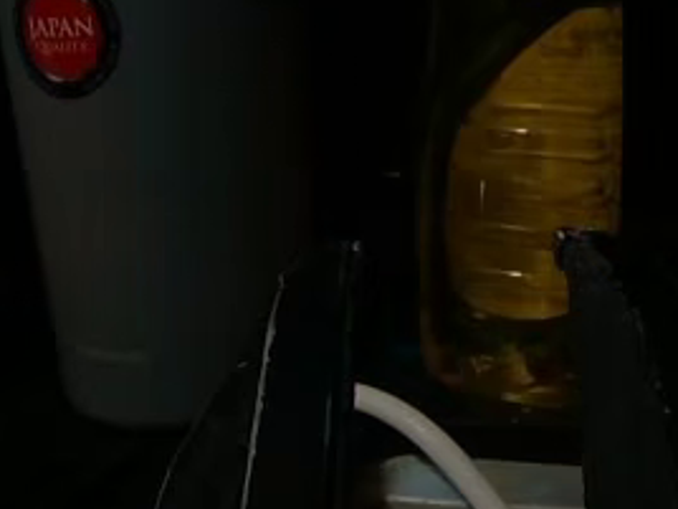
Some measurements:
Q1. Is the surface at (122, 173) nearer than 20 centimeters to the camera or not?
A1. no

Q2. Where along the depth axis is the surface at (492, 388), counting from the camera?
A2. 45.2 centimeters

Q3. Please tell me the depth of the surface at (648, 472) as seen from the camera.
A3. 7.9 centimeters

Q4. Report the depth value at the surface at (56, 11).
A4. 37.3 centimeters

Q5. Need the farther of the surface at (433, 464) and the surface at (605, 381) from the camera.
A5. the surface at (433, 464)

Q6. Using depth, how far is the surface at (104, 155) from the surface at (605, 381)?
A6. 32.4 centimeters

